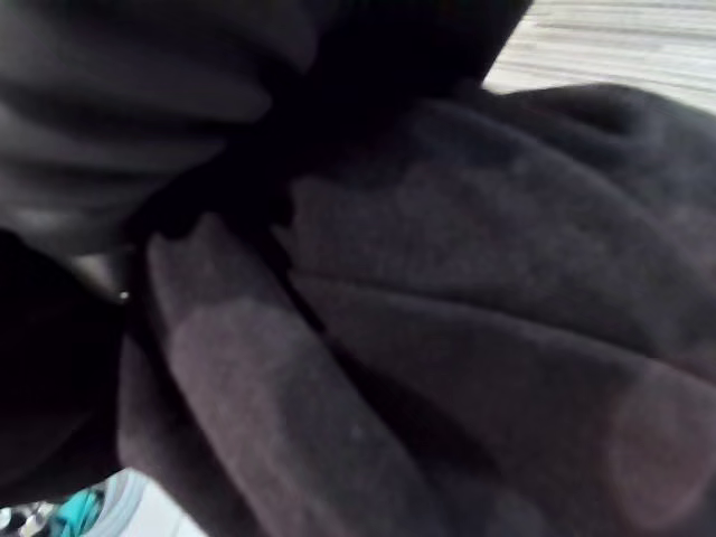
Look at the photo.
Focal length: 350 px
Question: What is the distance between the camera and the spot at pixel (x=304, y=382)?
(a) 14.6 cm
(b) 6.7 cm
Answer: (b) 6.7 cm

Question: distance camera the spot at pixel (x=68, y=252)
(a) 3.3 cm
(b) 7.0 cm
Answer: (b) 7.0 cm

Question: So how far away from us is the spot at pixel (x=191, y=140) in this picture?
(a) 10.0 cm
(b) 2.6 cm
(c) 4.1 cm
(d) 6.4 cm
Answer: (d) 6.4 cm

Question: How far from the camera would you say the spot at pixel (x=666, y=366) is?
(a) 12.6 cm
(b) 7.0 cm
Answer: (b) 7.0 cm

Question: In this picture, how far from the camera is the spot at pixel (x=241, y=319)?
(a) 7.2 cm
(b) 15.3 cm
Answer: (a) 7.2 cm

Question: Work out how far the spot at pixel (x=197, y=275) is from the spot at pixel (x=241, y=319). (Unit: centimeters)
Answer: 1.4 cm

